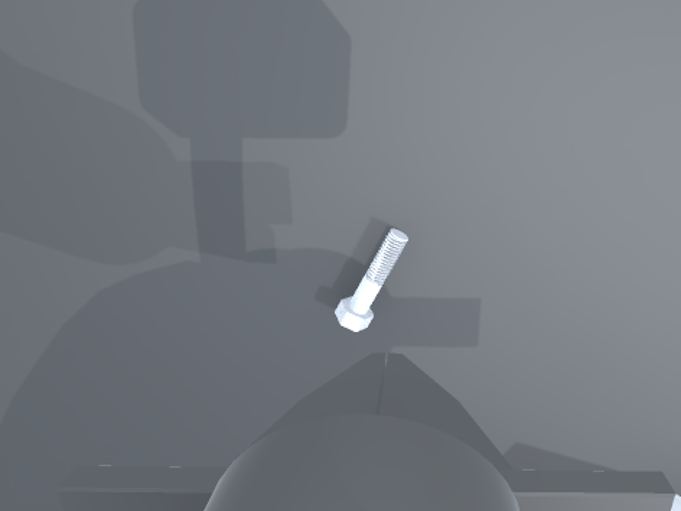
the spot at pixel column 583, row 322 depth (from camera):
17.1 cm
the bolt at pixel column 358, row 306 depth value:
17.4 cm
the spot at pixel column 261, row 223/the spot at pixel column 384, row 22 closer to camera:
the spot at pixel column 384, row 22
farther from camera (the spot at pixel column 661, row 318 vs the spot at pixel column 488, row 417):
the spot at pixel column 488, row 417
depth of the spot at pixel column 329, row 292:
18.6 cm
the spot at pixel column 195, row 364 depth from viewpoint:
21.1 cm
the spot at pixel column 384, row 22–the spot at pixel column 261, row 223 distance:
8.4 cm
